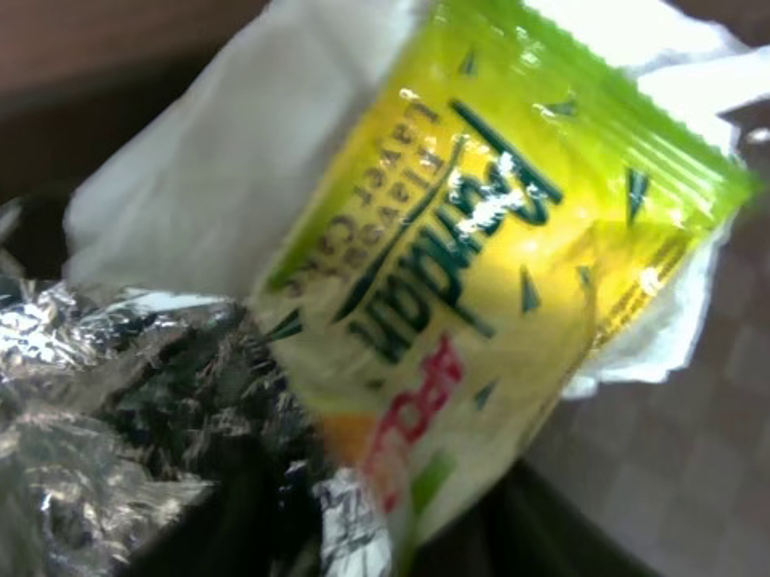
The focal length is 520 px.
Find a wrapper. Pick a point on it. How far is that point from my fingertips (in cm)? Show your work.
Where the fingertips would meet: at (373, 473), depth ≈ 9.5 cm
Wrapper: at (520, 201), depth ≈ 9.0 cm
Forward = object depth - fingertip depth = 9.0 - 9.5 = -0.5 cm
Right of the fingertips ≈ 2.5 cm
Down from the fingertips ≈ -4.9 cm
Distance = √(forward² + right² + down²) = √((-0.5)² + 2.5² + (-4.9)²) = 5.5 cm
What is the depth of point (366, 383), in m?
0.090
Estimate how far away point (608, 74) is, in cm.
8.6
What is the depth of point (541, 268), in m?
0.091
